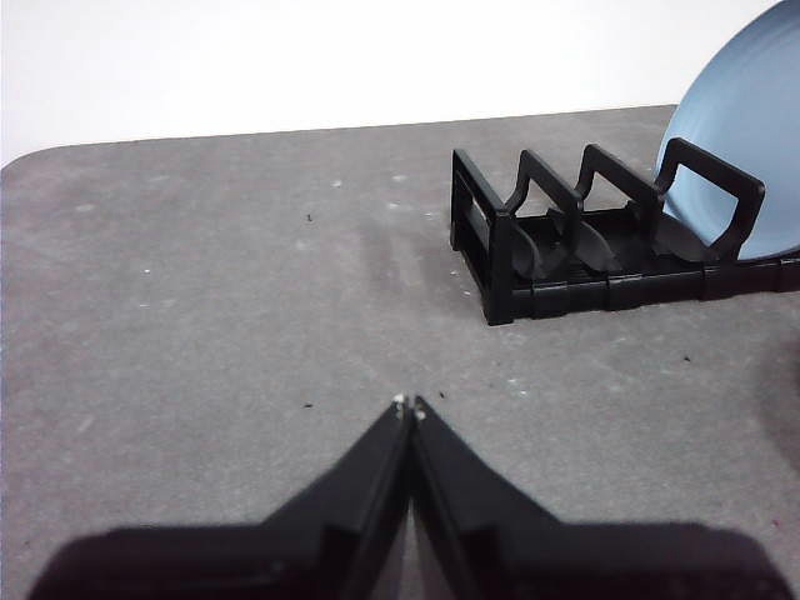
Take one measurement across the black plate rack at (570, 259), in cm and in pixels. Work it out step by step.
Actual span ≈ 20.8 cm
Opposite edges: (451, 238), (754, 223)
Span in pixels = √((754 − 451)² + (238 − 223)²) = 303 px
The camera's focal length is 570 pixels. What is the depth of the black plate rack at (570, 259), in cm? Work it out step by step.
Distance = focal length × actual span ÷ span in pixels = 570 × 20.8 ÷ 303 = 39.1 cm
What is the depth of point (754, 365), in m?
0.33
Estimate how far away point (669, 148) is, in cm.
44.5
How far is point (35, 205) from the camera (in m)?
0.56
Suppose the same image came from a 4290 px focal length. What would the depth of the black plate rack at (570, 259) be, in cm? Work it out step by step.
Distance = focal length × actual span ÷ span in pixels = 4290 × 20.8 ÷ 303 = 294.5 cm
